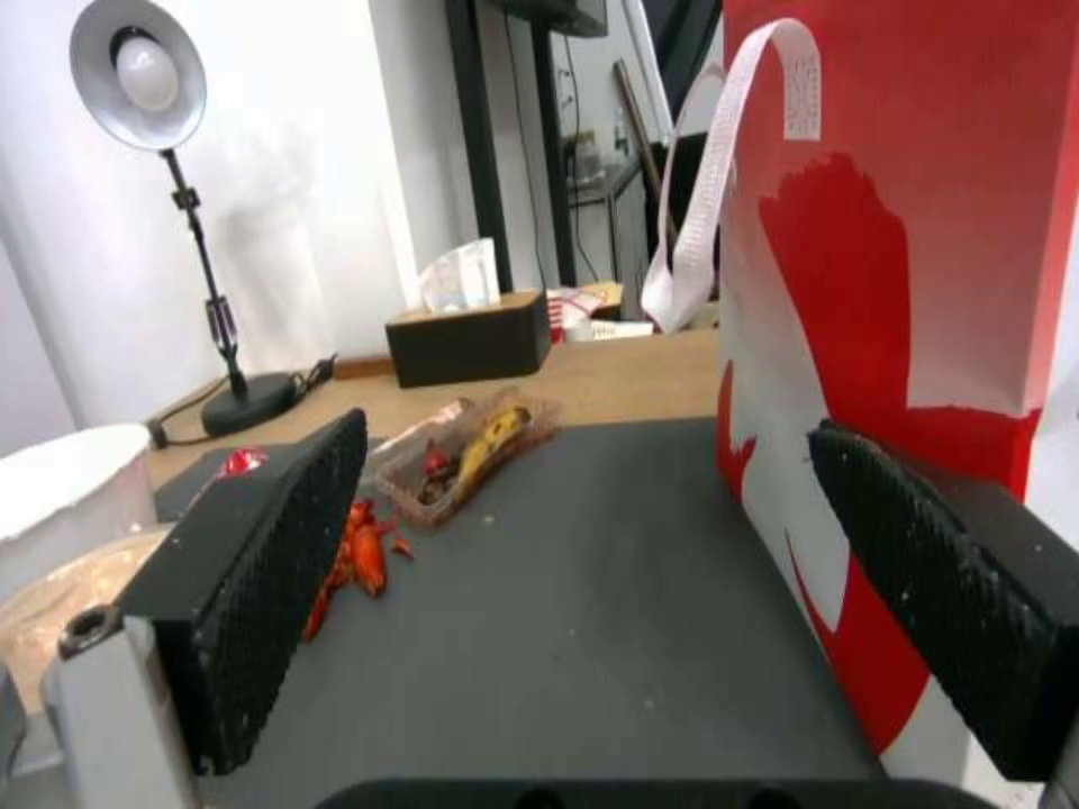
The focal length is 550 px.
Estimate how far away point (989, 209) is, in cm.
14.9
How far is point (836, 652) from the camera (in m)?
0.280
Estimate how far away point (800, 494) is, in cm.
29.4
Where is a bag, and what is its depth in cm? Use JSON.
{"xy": [894, 192], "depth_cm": 18.5}
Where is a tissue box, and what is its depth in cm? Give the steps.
Location: (492, 341)
Opposite edges: (392, 354), (548, 328)
Size in the image = sqrt((548 - 392)**2 + (354 - 328)**2) = 158 px
Actual size ~ 23.7 cm
Distance from the camera = focal length * actual size / size in the image = 550 * 23.7 / 158 = 82.5 cm
